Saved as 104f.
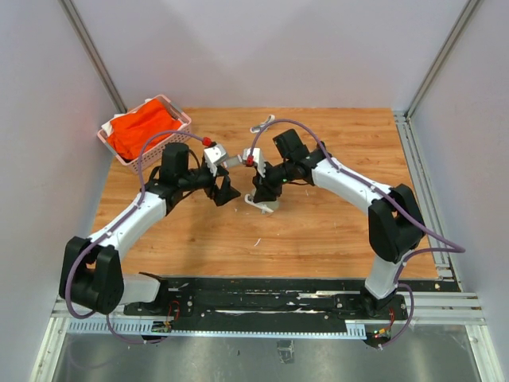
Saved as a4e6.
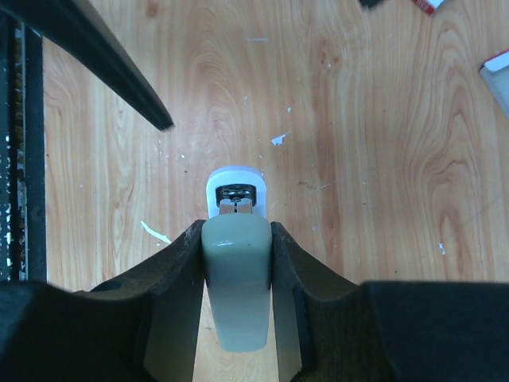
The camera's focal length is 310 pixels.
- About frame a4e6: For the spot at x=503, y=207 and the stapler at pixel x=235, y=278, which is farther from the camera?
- The spot at x=503, y=207
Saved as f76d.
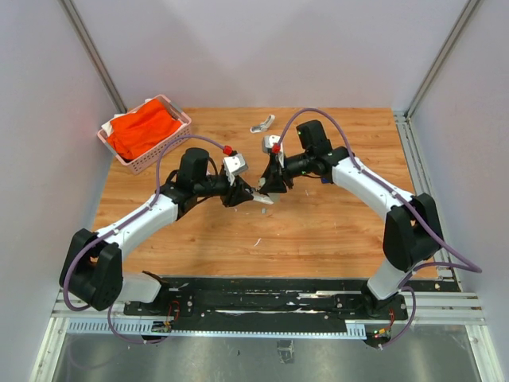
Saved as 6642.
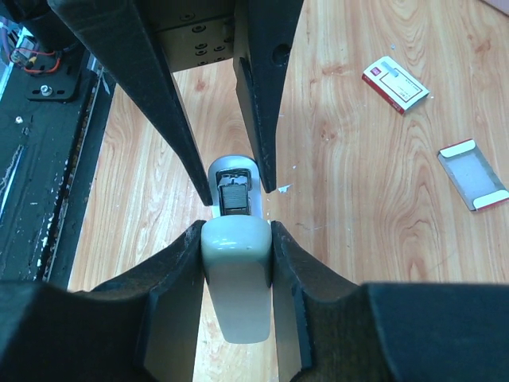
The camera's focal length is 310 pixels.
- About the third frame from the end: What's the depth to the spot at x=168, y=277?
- 8.3 centimetres
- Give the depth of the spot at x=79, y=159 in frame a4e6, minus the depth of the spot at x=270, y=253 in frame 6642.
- 17.4 centimetres
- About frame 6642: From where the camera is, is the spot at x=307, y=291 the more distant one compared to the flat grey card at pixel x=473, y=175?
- No
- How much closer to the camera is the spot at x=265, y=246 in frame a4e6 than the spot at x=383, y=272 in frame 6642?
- 18.9 centimetres
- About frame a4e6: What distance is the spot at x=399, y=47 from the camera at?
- 26.0 centimetres
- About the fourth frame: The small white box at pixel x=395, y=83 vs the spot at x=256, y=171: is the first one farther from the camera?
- Yes
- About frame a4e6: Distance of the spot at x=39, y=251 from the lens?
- 30.9 centimetres
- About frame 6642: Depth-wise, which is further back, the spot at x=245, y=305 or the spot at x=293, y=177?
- The spot at x=293, y=177
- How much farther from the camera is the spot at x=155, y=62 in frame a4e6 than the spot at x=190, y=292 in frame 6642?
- 18.4 centimetres
